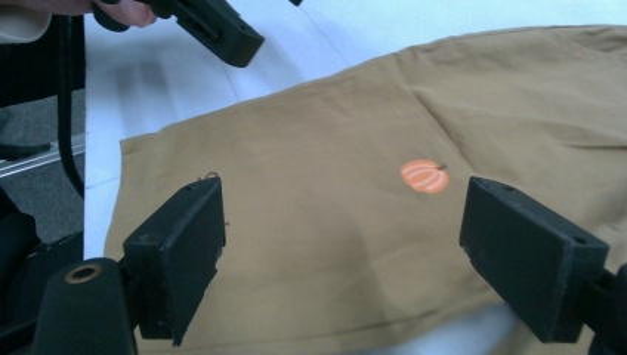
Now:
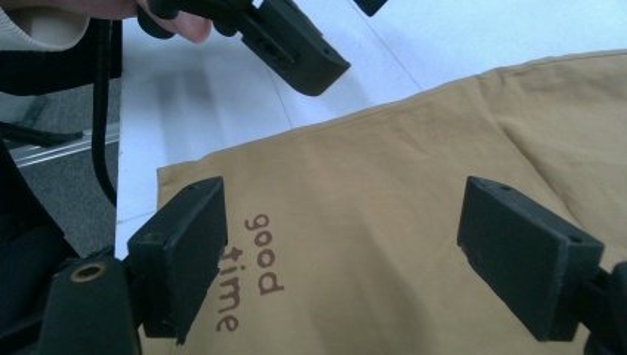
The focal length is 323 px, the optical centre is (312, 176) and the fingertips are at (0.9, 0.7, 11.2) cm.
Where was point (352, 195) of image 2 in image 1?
[290, 155]
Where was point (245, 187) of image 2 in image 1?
[198, 152]
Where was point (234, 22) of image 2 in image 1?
[167, 7]
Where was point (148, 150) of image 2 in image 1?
[112, 127]
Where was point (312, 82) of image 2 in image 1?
[237, 54]
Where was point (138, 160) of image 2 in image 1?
[103, 137]
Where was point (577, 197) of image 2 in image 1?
[467, 142]
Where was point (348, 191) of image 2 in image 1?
[285, 150]
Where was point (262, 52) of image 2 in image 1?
[193, 30]
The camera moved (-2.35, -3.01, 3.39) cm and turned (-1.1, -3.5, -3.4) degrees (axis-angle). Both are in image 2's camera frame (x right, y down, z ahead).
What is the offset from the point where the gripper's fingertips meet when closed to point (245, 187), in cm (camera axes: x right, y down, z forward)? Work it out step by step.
Same point in image 1: (198, 152)
Lens distortion: small
With the camera's turn undone = (198, 152) rotated by (1.1, 3.5, 3.4) degrees = (221, 140)
Parallax in y = 140 - 187 = -47 px
Pixels from centre = 140 - 176 = -36 px
Depth = (focal length * move down - pixels from centre * move ahead) / parallax = (323 * (-3.01) - (-36) * 3.39) / (-47) = (-972.23 - (-122.04)) / (-47) = -850.19 / (-47) = 18.1 cm
Right of the camera = (x - centre x) * depth / focal length = (245 - 312) * 18.1 / 323 = -3.8 cm
Down from the camera = (y - centre y) * depth / focal length = (187 - 176) * 18.1 / 323 = 0.6 cm
From the fingertips = (right, down, depth) - fingertips = (-3.8, 0.6, 18.1) - (0.9, 0.7, 11.2) = (-4.7, -0.1, 6.9) cm
Is that point where the fingertips would close? no
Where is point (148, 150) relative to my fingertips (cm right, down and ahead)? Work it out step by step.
Same point in image 1: (112, 127)
Lens distortion: small
With the camera's turn undone = (112, 127) rotated by (1.1, 3.5, 3.4) degrees = (141, 112)
Parallax in y = 112 - 150 = -38 px
Pixels from centre = 112 - 176 = -64 px
Depth = (focal length * move down - pixels from centre * move ahead) / parallax = (323 * (-3.01) - (-64) * 3.39) / (-38) = (-972.23 - (-216.96)) / (-38) = -755.27 / (-38) = 19.9 cm
Right of the camera = (x - centre x) * depth / focal length = (148 - 312) * 19.9 / 323 = -10.1 cm
Down from the camera = (y - centre y) * depth / focal length = (150 - 176) * 19.9 / 323 = -1.6 cm
From the fingertips = (right, down, depth) - fingertips = (-10.1, -1.6, 19.9) - (0.9, 0.7, 11.2) = (-11.0, -2.3, 8.7) cm
Is that point where the fingertips would close? no
